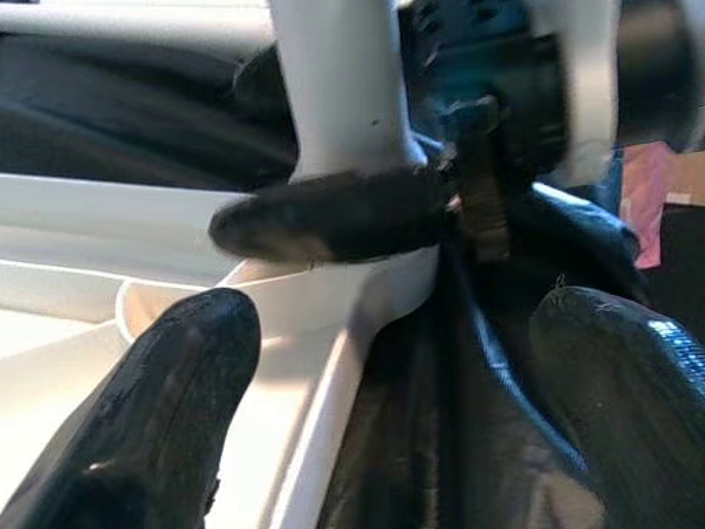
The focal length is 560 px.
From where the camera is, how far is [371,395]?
18.5cm

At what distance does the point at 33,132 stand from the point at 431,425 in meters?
0.294

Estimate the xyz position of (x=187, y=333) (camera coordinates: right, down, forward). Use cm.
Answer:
(-2.3, 1.0, 7.9)

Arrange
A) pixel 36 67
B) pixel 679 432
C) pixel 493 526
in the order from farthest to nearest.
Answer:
1. pixel 36 67
2. pixel 493 526
3. pixel 679 432

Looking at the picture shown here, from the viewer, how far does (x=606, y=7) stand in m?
0.137

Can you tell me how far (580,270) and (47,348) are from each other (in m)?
0.191

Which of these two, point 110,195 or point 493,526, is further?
point 110,195

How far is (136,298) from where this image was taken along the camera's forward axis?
189 millimetres

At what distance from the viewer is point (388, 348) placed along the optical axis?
0.645 feet

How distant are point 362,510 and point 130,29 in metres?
0.364

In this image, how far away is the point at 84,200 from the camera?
0.863 feet

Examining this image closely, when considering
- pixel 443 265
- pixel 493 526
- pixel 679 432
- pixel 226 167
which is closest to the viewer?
pixel 679 432

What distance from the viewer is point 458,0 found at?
0.159 metres

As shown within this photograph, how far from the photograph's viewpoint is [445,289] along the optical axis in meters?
0.210

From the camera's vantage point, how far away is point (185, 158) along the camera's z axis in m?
0.295

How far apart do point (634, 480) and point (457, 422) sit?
102 millimetres

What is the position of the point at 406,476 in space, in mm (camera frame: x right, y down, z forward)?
(16, 62, 165)

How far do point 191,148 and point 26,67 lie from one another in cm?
19.3

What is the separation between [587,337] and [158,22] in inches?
15.21

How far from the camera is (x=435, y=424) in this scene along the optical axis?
0.571 feet

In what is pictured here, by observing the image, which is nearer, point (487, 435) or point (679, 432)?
point (679, 432)

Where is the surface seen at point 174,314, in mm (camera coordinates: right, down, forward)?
(-27, 8, 84)

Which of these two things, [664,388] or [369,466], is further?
[369,466]
